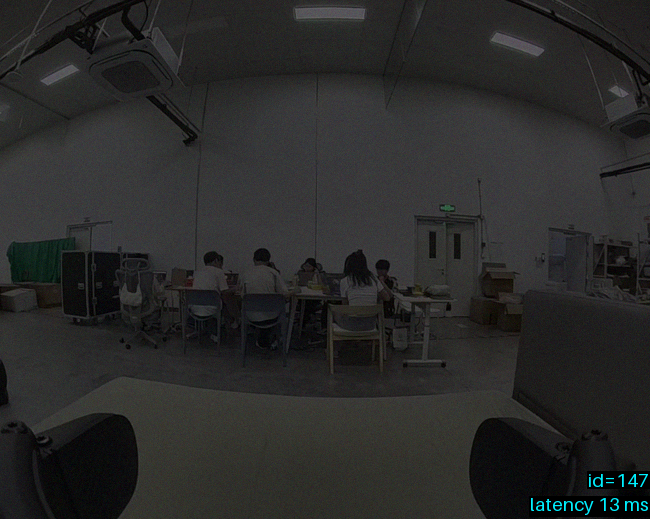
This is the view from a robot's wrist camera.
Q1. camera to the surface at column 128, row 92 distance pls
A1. about 9.5 feet

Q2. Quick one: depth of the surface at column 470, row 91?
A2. about 20.2 feet

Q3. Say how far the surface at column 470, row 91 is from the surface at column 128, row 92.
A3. about 23.8 feet

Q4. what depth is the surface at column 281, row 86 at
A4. about 20.2 feet

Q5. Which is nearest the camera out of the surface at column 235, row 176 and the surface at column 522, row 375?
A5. the surface at column 522, row 375

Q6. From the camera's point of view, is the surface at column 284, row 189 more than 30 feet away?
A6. no

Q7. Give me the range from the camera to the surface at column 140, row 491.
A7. about 1.7 feet

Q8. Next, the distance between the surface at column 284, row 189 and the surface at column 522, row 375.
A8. about 18.5 feet

